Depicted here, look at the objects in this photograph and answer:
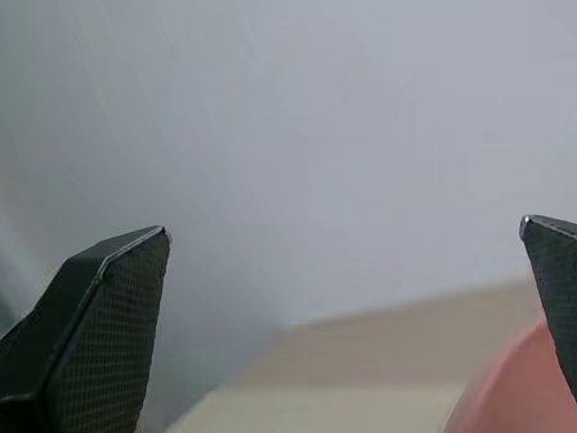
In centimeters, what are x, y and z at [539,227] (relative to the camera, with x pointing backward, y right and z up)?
(-9.5, 4.8, -0.2)

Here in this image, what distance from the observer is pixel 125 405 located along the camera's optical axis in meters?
0.076

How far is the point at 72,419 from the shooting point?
0.202 feet

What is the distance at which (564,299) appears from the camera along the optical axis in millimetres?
87

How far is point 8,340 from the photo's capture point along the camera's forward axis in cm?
6.3

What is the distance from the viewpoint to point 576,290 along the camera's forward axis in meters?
0.082

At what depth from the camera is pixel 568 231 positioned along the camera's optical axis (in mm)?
86

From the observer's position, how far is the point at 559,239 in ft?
0.287

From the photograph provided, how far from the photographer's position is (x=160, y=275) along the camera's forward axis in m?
0.095

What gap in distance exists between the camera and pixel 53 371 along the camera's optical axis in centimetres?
5.9
